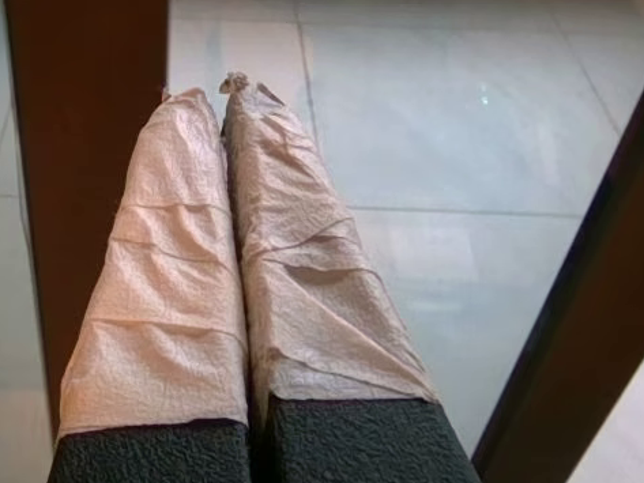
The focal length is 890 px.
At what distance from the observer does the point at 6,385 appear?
694mm

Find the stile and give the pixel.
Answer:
[83,7]

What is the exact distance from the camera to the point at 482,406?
881mm

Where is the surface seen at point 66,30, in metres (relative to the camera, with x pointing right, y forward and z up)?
(-0.129, 0.427, 0.106)

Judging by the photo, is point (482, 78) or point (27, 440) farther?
point (27, 440)

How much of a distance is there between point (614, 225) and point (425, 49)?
21.9 cm

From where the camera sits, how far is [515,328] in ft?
2.620

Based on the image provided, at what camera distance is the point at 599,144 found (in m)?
0.652

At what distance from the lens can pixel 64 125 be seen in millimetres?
474

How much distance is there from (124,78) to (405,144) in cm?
23.9

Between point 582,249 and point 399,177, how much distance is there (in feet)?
0.545

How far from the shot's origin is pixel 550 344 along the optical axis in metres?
0.799

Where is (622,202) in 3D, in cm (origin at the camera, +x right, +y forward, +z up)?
(20.8, 68.4, 2.9)

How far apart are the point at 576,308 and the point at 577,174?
139 mm

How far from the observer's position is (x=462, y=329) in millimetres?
795

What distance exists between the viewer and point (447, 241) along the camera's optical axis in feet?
2.328
